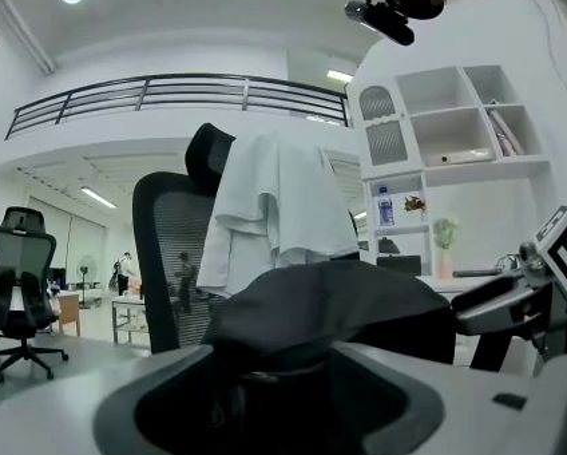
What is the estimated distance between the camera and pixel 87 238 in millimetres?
4024

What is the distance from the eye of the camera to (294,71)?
3.721 meters

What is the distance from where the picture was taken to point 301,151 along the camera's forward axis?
41.2cm

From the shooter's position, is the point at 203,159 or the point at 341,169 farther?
the point at 341,169

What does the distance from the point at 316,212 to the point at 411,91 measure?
1.322 metres

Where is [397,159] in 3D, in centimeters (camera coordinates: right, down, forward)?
(55.1, -33.5, 90.0)

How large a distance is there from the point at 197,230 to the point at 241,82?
10.386 ft

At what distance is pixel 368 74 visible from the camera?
89.92 inches

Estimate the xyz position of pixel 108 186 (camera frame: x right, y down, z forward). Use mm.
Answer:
(-3383, -887, 3174)

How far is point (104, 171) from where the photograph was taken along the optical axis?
9.100ft

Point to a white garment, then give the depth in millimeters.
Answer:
(270, 209), 319 millimeters

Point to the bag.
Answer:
(329, 304)

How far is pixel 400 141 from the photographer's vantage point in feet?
2.974

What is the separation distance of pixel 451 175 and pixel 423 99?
63.6cm

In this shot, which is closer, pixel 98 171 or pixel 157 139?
pixel 157 139

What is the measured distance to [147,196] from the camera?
0.320m

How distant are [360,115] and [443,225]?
2.344 ft

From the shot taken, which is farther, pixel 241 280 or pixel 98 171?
pixel 98 171

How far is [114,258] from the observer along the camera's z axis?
179.10 inches
